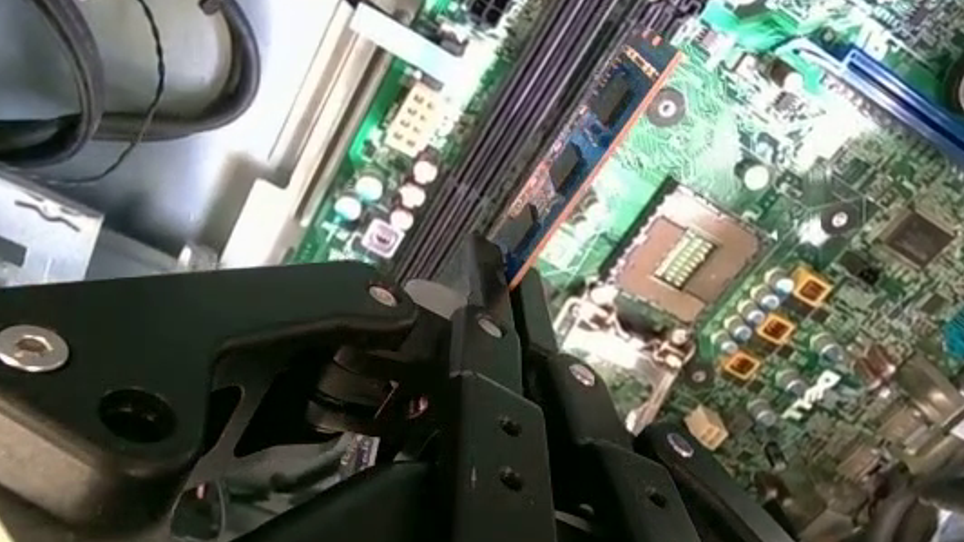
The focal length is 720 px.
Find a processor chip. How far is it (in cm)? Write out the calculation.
Position in the image: (691, 251)
Edges: (657, 307), (718, 209)
Apparent size = √((718 − 657)² + (307 − 209)²) = 115 px
Actual size ≈ 4.0 cm
Distance from the camera = focal length × actual size / apparent size = 720 × 4.0 / 115 = 25.0 cm
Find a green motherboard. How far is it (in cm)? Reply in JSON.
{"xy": [767, 261], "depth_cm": 25.1}
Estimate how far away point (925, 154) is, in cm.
23.2
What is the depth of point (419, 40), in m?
0.194
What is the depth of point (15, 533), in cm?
6.2
